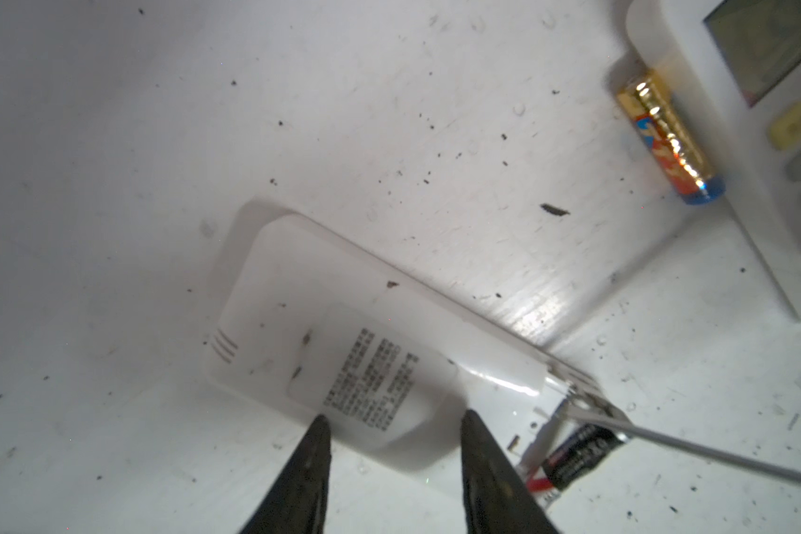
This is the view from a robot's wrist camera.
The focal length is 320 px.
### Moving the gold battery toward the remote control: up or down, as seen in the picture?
down

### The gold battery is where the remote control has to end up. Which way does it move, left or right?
right

